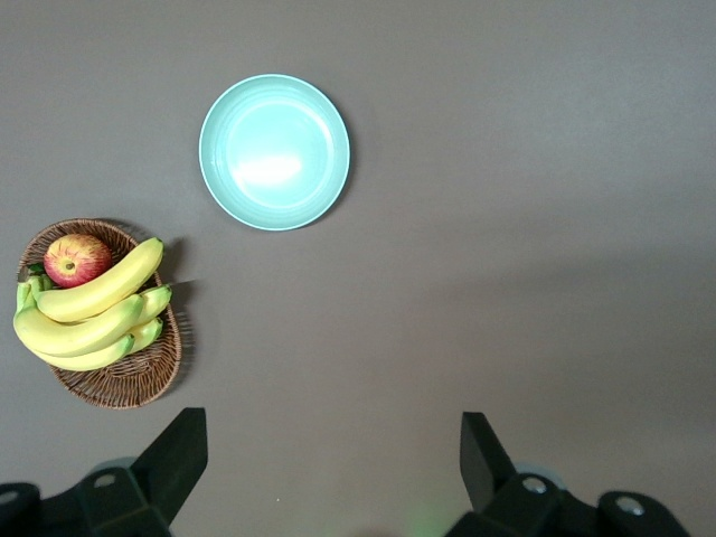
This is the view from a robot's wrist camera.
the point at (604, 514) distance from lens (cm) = 10
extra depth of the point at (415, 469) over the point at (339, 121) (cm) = 11
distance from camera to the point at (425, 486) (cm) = 67
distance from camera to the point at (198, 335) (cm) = 63
